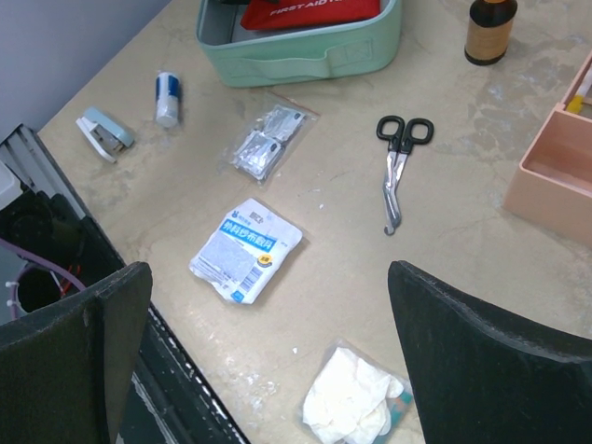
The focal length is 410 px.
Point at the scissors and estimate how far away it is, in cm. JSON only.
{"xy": [401, 140], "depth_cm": 46.9}
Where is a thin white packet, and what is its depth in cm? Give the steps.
Position in the image: (237, 262)
Endpoints: (216, 289), (273, 214)
Apparent size = √((273 − 216)² + (289 − 214)²) = 94 px
True size ≈ 10.9 cm
Depth = focal length × true size ÷ apparent size = 410 × 10.9 ÷ 94 = 47.5 cm
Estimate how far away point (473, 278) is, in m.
0.40
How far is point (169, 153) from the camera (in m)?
0.58
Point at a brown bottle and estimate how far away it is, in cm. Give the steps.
Position in the image: (491, 37)
Endpoints: (469, 27), (509, 32)
Apparent size = √((509 − 469)² + (32 − 27)²) = 40 px
True size ≈ 4.1 cm
Depth = focal length × true size ÷ apparent size = 410 × 4.1 ÷ 40 = 42.0 cm
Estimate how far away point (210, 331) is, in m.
0.47
